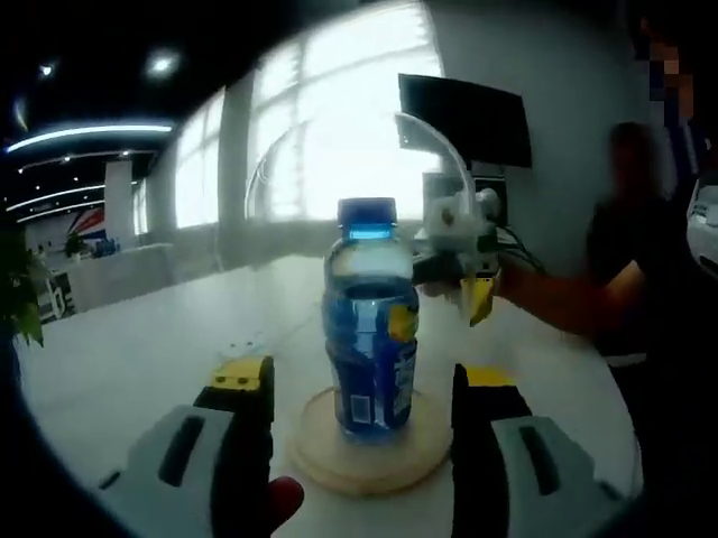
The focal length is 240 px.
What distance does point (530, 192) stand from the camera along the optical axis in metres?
0.94

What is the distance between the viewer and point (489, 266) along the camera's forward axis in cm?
23.0

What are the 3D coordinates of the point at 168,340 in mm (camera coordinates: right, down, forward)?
(-396, 166, 339)

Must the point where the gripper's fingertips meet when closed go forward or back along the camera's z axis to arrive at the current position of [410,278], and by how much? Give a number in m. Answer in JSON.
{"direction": "forward", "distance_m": 0.029}

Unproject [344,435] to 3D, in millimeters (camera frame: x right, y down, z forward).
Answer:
(-17, 168, 179)

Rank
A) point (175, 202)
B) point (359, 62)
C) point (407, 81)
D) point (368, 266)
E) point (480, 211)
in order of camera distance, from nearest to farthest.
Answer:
point (368, 266), point (480, 211), point (407, 81), point (359, 62), point (175, 202)

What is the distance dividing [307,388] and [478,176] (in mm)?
1011

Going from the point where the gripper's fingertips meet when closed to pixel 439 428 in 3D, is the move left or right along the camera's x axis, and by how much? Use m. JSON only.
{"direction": "right", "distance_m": 0.079}

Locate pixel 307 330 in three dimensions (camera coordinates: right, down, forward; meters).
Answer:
(-0.107, 0.138, 0.436)

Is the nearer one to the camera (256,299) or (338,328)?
(338,328)

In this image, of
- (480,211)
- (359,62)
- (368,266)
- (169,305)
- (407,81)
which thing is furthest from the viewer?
(359,62)

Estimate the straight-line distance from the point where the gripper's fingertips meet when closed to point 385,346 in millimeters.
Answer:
27

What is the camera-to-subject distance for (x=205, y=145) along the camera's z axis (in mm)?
2309

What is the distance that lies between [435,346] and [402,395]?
8.80 inches

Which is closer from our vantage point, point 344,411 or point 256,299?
point 344,411

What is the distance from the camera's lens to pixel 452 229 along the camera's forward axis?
0.911ft

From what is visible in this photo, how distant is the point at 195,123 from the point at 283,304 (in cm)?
364.0

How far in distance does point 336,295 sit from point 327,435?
0.512 feet

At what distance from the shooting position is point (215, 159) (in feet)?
7.25

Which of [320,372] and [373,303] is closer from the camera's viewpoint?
[373,303]

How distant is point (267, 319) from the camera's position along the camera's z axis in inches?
18.62

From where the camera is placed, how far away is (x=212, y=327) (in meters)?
0.42

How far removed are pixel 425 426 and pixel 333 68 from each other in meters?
2.06

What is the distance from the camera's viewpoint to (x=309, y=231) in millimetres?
1720

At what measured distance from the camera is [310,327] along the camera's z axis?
0.45m

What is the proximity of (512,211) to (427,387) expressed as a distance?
42.62 inches

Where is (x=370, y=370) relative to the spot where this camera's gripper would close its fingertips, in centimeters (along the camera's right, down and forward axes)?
(0.8, 2.5, 2.3)
